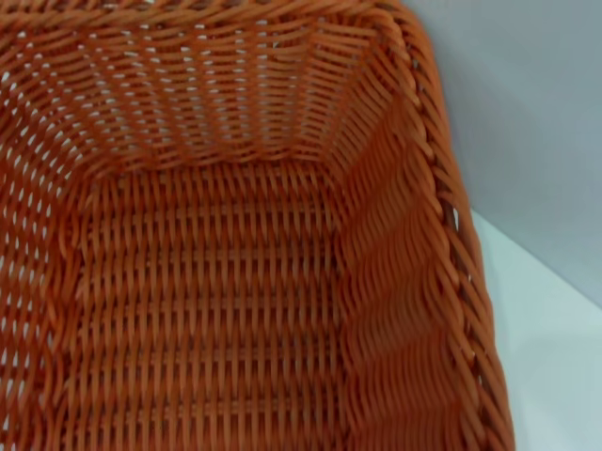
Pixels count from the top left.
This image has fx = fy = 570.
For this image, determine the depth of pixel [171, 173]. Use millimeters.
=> Roughly 349 millimeters from the viewpoint.
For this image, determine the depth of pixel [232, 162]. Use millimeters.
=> Roughly 351 millimeters from the viewpoint.
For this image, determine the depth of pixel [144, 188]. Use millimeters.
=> Roughly 344 millimeters from the viewpoint.
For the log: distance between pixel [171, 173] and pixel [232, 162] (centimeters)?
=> 3.8 centimeters or so.
